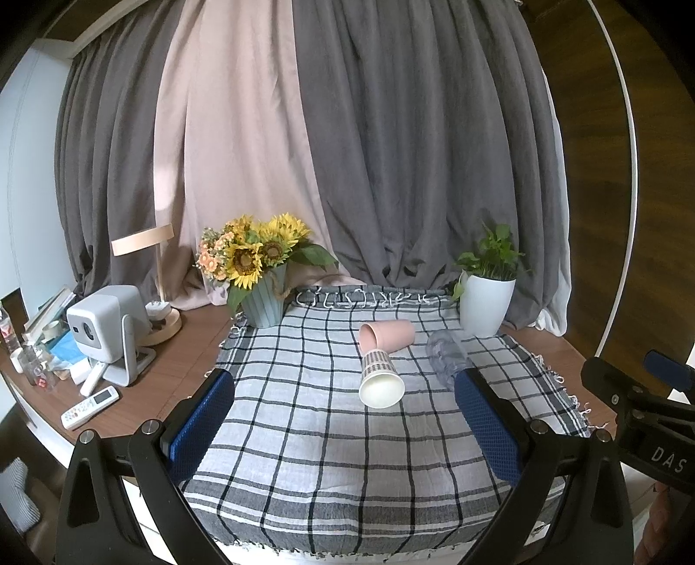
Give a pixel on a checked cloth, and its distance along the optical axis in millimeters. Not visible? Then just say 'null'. (330, 439), 352 millimeters
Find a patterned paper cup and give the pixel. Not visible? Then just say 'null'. (378, 379)
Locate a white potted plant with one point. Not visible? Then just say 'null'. (486, 304)
